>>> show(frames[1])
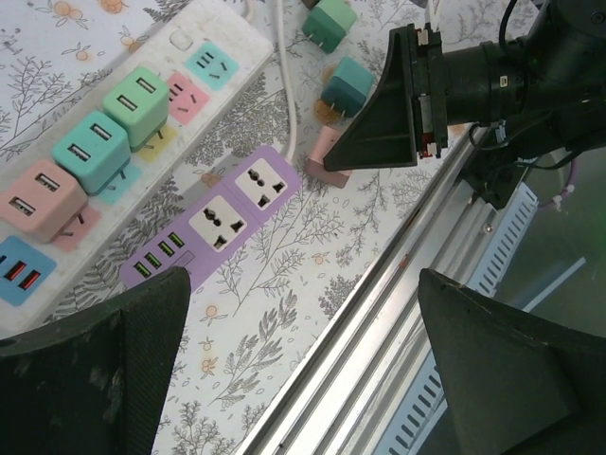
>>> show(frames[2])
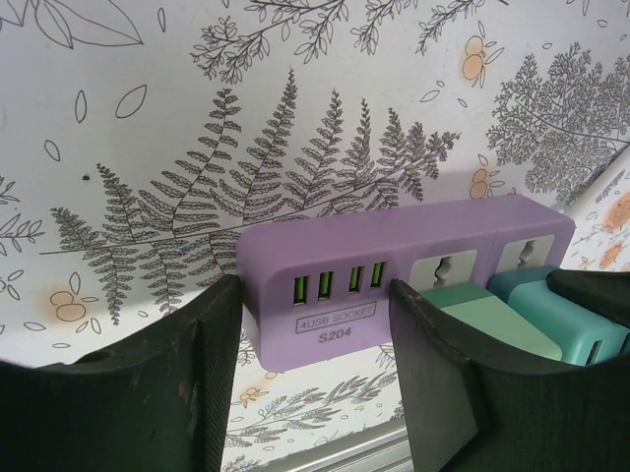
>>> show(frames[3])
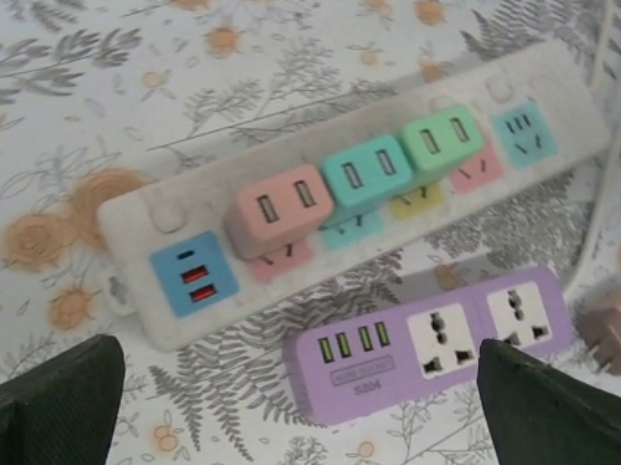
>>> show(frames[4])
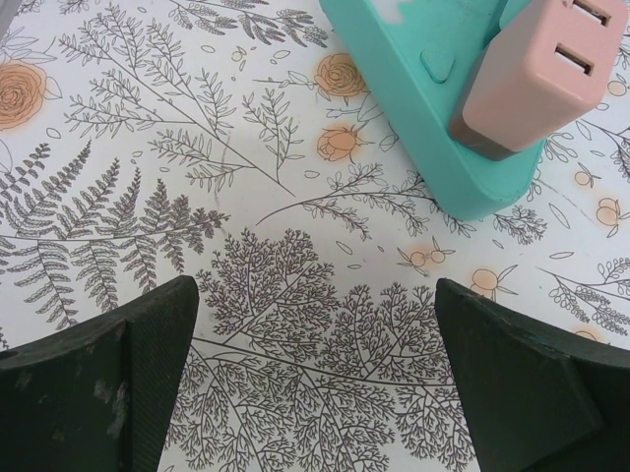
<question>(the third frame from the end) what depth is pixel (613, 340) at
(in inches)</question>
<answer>5.6</answer>
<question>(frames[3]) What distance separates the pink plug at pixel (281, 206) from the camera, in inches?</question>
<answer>9.8</answer>
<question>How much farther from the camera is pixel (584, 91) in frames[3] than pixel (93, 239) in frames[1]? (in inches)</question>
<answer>4.5</answer>
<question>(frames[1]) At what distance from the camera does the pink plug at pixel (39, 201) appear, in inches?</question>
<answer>8.1</answer>
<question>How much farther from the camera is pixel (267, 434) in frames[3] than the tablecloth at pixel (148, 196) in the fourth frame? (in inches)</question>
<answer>4.4</answer>
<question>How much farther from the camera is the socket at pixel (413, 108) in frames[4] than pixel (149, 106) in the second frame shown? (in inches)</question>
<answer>1.6</answer>
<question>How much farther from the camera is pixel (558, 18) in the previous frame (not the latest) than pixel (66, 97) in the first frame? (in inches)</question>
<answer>5.0</answer>
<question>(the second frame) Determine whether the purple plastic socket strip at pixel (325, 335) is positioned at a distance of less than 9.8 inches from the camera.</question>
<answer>yes</answer>
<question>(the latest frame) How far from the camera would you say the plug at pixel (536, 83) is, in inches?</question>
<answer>4.3</answer>
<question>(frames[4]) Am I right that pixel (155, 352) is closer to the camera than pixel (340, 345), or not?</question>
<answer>yes</answer>
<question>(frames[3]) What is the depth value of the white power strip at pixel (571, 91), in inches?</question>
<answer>14.3</answer>
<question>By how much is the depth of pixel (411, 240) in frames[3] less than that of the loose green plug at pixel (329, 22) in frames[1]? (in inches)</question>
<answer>2.2</answer>
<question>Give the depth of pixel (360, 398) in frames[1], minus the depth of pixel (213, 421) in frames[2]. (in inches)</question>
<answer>9.1</answer>
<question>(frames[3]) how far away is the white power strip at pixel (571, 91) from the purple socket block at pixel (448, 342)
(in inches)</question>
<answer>7.1</answer>
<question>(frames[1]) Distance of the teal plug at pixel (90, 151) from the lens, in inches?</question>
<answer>8.6</answer>
